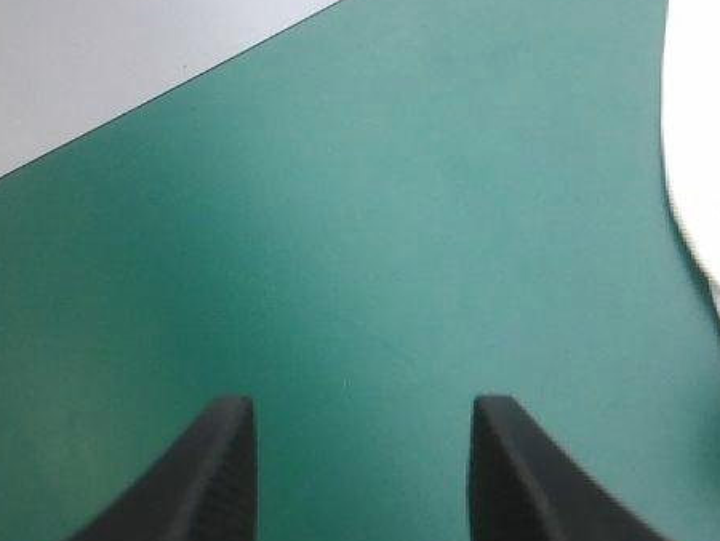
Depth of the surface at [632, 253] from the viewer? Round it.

0.49 meters

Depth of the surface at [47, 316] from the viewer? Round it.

0.56 meters

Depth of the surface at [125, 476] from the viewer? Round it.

0.50 meters

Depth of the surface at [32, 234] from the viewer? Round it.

0.60 meters

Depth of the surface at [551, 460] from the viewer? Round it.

0.10 meters

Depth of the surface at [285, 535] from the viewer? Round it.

0.46 meters

